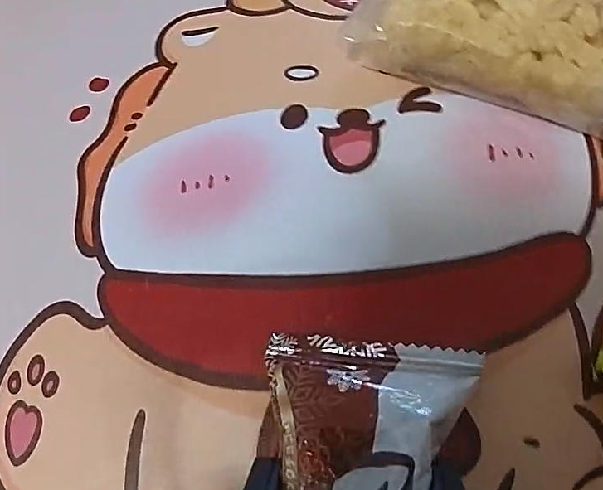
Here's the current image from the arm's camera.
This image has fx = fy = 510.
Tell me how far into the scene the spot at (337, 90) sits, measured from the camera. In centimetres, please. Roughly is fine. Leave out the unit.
16
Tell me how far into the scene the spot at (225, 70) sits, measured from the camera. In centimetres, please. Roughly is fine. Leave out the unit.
17
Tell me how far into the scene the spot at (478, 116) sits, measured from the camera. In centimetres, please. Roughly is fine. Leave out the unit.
16
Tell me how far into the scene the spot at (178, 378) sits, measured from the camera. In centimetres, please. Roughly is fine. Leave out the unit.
13
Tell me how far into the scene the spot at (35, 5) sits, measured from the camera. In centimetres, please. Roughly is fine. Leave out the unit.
22
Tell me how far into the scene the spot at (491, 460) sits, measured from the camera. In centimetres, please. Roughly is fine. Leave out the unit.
11
